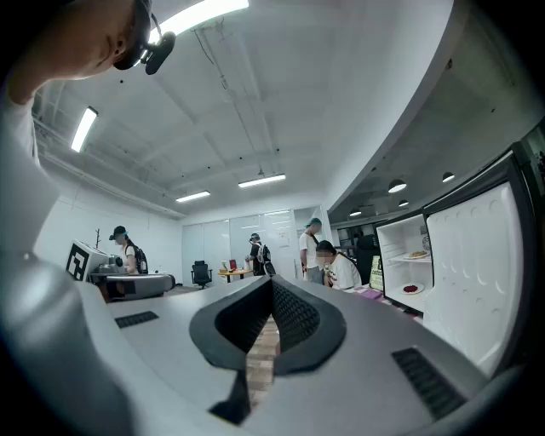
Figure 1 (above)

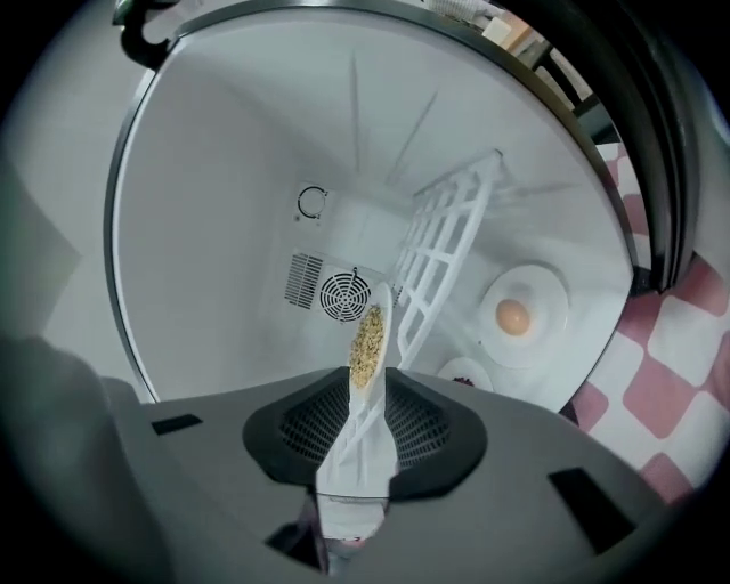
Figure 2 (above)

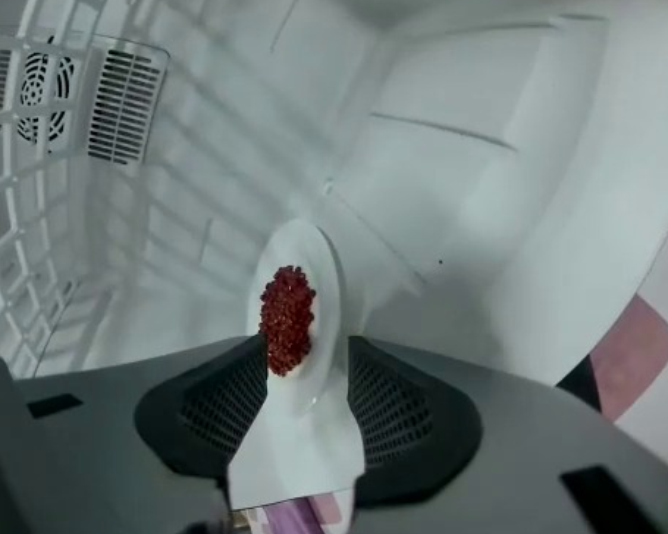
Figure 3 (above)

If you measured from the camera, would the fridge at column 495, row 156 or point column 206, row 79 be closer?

fridge at column 495, row 156

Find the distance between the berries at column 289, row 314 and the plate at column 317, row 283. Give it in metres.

0.03

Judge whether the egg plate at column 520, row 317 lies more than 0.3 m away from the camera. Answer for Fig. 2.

no

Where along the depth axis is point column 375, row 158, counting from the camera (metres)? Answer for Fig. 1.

1.46

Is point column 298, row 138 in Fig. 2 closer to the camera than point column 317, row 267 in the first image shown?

yes

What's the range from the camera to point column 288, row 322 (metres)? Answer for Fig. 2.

0.28

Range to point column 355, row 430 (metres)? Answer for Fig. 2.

0.15

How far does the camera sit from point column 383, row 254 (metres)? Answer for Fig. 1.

0.60

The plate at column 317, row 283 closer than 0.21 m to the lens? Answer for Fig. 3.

yes

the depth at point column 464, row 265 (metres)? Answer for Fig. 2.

0.27

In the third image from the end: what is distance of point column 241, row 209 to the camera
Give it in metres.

4.42

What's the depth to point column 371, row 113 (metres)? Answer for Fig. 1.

1.16

